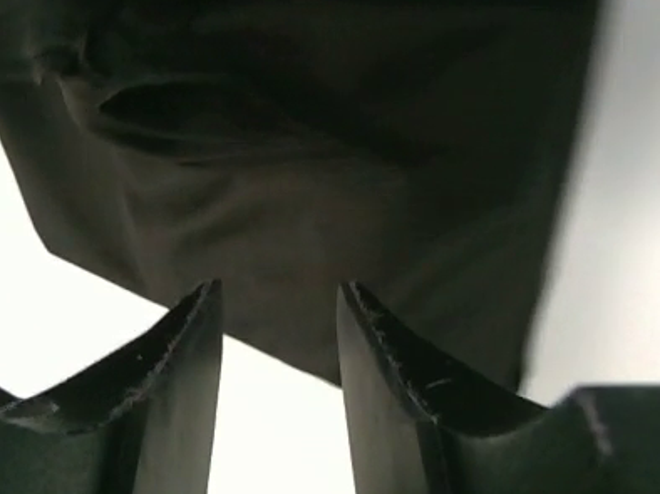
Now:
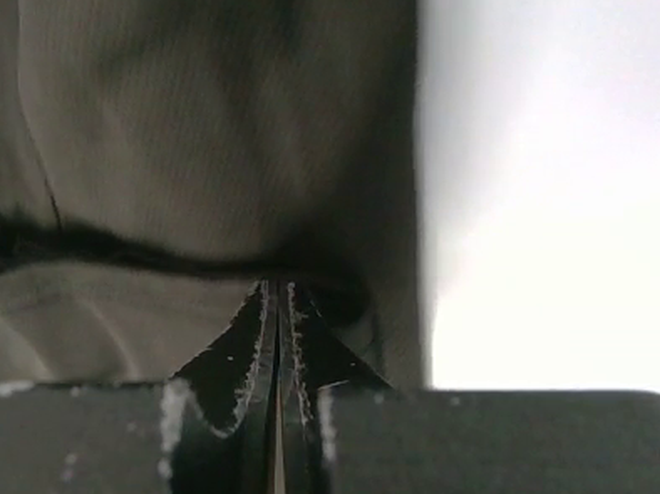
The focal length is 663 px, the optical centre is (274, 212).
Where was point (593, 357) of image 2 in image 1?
out of view
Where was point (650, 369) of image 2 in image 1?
out of view
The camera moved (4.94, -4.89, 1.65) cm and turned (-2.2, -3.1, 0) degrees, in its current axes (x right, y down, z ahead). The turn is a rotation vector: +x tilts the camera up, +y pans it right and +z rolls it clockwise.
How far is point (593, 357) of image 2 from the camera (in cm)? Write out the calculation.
Same point in image 1: out of view, so can't triangulate
Estimated depth ≈ 14.3 cm
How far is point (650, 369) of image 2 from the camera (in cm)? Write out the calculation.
Same point in image 1: out of view, so can't triangulate
Estimated depth ≈ 13.6 cm
